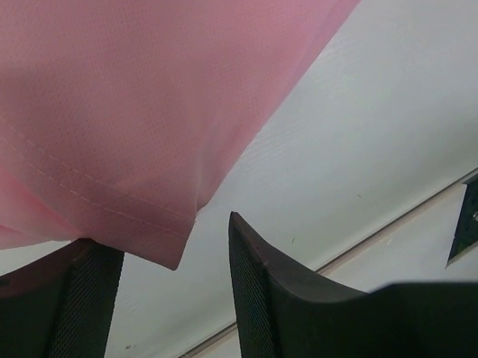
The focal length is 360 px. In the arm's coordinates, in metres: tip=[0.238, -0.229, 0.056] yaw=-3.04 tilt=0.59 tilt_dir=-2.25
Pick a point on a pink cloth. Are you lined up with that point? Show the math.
Pink cloth: at (115, 80)
Where the gripper would land: (139, 171)
Error right in the image ≈ -0.008 m
Error up in the image ≈ 0.049 m
Image right, in the arm's axes = (cos(yaw), sin(yaw)) = (cos(-3.04), sin(-3.04)) = (-0.995, -0.101)
Image up, in the arm's axes = (-sin(yaw), cos(yaw)) = (0.101, -0.995)
Move = error right × image right + error up × image up = -0.008 × (-0.995, -0.101) + 0.049 × (0.101, -0.995) = (0.013, -0.048) m
New position = tip + move = (0.238, -0.229) + (0.013, -0.048) = (0.251, -0.277) m
Length of the move = √(0.013² + (-0.048)²) = 0.050 m
Lined up (within 0.02 m)? 0.050 ≥ 0.02, so no
